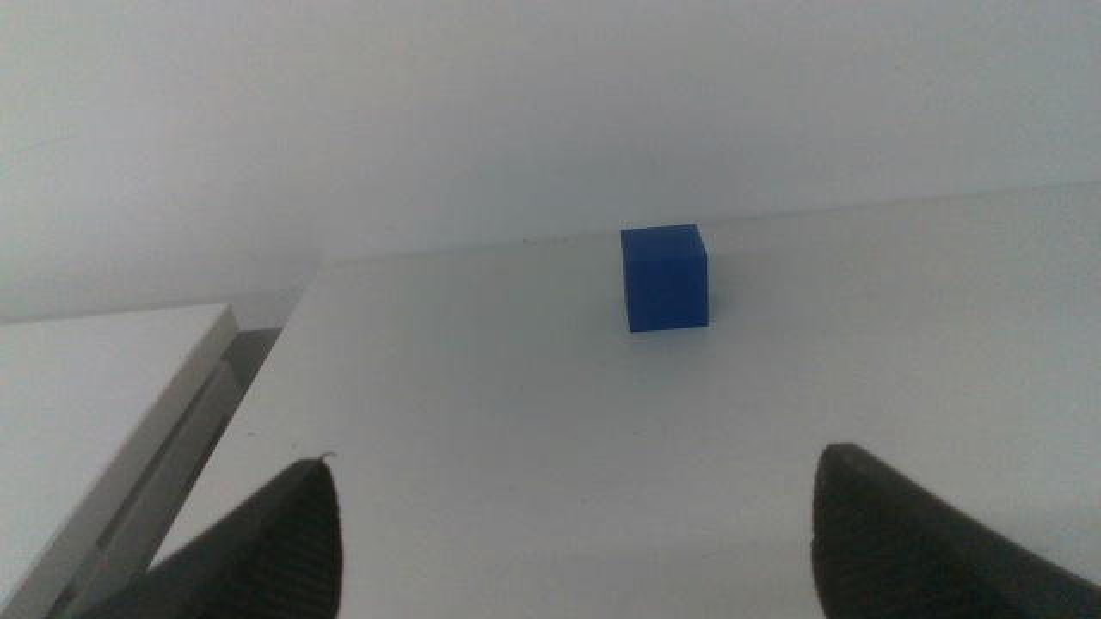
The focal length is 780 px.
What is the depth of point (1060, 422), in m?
0.392
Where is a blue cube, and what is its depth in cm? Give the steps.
Pixel: (664, 279)
Opposite edges: (662, 227), (670, 329)
Apparent span = √((670 − 662)² + (329 − 227)²) = 102 px
Real span ≈ 6.7 cm
Depth = focal length × real span ÷ apparent span = 780 × 6.7 ÷ 102 = 51.2 cm
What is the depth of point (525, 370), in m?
0.495
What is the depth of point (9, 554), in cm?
40.0
